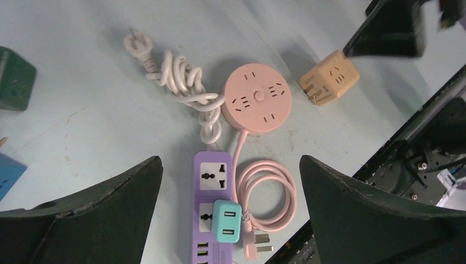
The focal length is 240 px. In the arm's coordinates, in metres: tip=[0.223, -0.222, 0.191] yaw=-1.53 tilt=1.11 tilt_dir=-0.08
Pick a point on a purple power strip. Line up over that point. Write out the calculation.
Purple power strip: pixel (213, 186)
Where the gripper would land: (203, 171)
Error right in the image ≈ 0.013 m
Error up in the image ≈ -0.019 m
Image right, in the arm's axes = (cos(yaw), sin(yaw)) = (cos(-1.53), sin(-1.53)) = (0.041, -0.999)
Image up, in the arm's axes = (-sin(yaw), cos(yaw)) = (0.999, 0.041)
Move = error right × image right + error up × image up = 0.013 × (0.041, -0.999) + (-0.019) × (0.999, 0.041) = (-0.018, -0.014) m
New position = tip + move = (0.223, -0.222) + (-0.018, -0.014) = (0.205, -0.236) m
Distance to move = √((-0.018)² + (-0.014)²) = 0.023 m
Lined up before the move (within 0.02 m)? 0.023 ≥ 0.02, so no
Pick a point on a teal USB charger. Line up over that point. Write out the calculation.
Teal USB charger: pixel (226, 228)
Where the gripper would land: (203, 171)
Error right in the image ≈ 0.021 m
Error up in the image ≈ -0.060 m
Image right, in the arm's axes = (cos(yaw), sin(yaw)) = (cos(-1.53), sin(-1.53)) = (0.041, -0.999)
Image up, in the arm's axes = (-sin(yaw), cos(yaw)) = (0.999, 0.041)
Move = error right × image right + error up × image up = 0.021 × (0.041, -0.999) + (-0.060) × (0.999, 0.041) = (-0.059, -0.023) m
New position = tip + move = (0.223, -0.222) + (-0.059, -0.023) = (0.164, -0.245) m
Distance to move = √((-0.059)² + (-0.023)²) = 0.063 m
Lined up before the move (within 0.02 m)? 0.063 ≥ 0.02, so no
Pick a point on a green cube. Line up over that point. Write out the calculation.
Green cube: pixel (14, 77)
Where the gripper would land: (203, 171)
Error right in the image ≈ -0.209 m
Error up in the image ≈ 0.098 m
Image right, in the arm's axes = (cos(yaw), sin(yaw)) = (cos(-1.53), sin(-1.53)) = (0.041, -0.999)
Image up, in the arm's axes = (-sin(yaw), cos(yaw)) = (0.999, 0.041)
Move = error right × image right + error up × image up = -0.209 × (0.041, -0.999) + 0.098 × (0.999, 0.041) = (0.089, 0.213) m
New position = tip + move = (0.223, -0.222) + (0.089, 0.213) = (0.312, -0.009) m
Distance to move = √(0.089² + 0.213²) = 0.231 m
Lined up before the move (within 0.02 m)? 0.231 ≥ 0.02, so no
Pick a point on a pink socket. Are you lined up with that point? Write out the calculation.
Pink socket: pixel (256, 98)
Where the gripper would land: (203, 171)
Error right in the image ≈ 0.072 m
Error up in the image ≈ 0.102 m
Image right, in the arm's axes = (cos(yaw), sin(yaw)) = (cos(-1.53), sin(-1.53)) = (0.041, -0.999)
Image up, in the arm's axes = (-sin(yaw), cos(yaw)) = (0.999, 0.041)
Move = error right × image right + error up × image up = 0.072 × (0.041, -0.999) + 0.102 × (0.999, 0.041) = (0.105, -0.068) m
New position = tip + move = (0.223, -0.222) + (0.105, -0.068) = (0.328, -0.290) m
Distance to move = √(0.105² + (-0.068)²) = 0.125 m
Lined up (within 0.02 m)? 0.125 ≥ 0.02, so no
